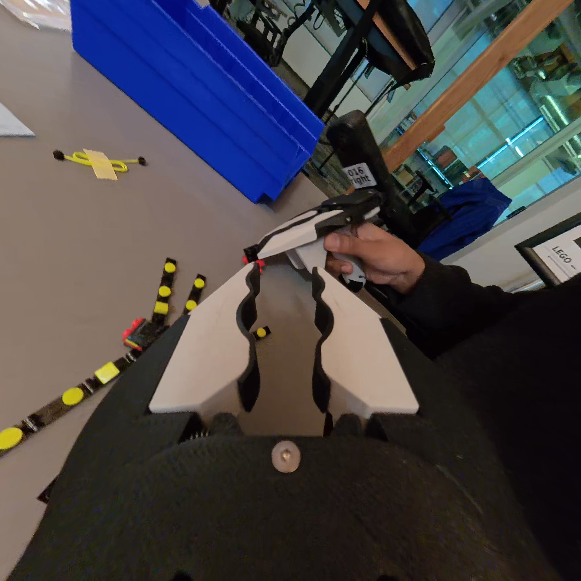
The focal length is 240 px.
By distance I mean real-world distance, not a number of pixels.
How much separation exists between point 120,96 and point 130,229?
0.211 metres

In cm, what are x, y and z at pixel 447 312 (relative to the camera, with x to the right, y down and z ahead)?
(21.3, 3.0, 33.0)

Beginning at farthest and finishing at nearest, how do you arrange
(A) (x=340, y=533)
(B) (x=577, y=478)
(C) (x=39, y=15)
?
1. (C) (x=39, y=15)
2. (B) (x=577, y=478)
3. (A) (x=340, y=533)

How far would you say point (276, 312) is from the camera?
26.0cm

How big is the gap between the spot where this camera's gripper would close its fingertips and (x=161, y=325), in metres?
0.091

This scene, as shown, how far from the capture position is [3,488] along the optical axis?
0.103 m

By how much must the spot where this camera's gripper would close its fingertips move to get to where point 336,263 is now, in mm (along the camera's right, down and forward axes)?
(56, -19, 145)

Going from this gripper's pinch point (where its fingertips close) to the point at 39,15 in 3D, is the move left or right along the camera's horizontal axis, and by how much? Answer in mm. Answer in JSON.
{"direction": "left", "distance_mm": 285}

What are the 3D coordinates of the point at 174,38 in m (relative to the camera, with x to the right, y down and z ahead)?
(-0.116, -0.253, 0.245)

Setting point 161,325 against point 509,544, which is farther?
point 161,325

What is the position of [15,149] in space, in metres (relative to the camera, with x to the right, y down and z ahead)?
(-0.206, -0.106, 0.183)

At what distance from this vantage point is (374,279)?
0.325 m

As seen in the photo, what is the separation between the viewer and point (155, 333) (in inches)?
5.99

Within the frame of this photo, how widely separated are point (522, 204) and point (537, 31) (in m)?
1.956

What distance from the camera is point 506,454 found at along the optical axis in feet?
0.565

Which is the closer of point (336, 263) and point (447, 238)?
point (336, 263)

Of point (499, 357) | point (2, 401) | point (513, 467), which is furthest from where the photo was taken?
point (499, 357)

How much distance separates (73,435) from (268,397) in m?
0.121

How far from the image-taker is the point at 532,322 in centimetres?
24.9

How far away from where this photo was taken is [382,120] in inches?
190.37

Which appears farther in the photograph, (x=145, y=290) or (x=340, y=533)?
(x=145, y=290)

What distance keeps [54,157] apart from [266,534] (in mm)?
286

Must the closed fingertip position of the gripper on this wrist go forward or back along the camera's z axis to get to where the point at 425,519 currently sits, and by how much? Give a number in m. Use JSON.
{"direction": "back", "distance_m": 0.110}

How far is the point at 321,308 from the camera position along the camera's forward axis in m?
0.106

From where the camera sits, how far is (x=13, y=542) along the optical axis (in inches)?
3.86

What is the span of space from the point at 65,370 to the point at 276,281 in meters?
0.194

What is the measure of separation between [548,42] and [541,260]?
16.956ft
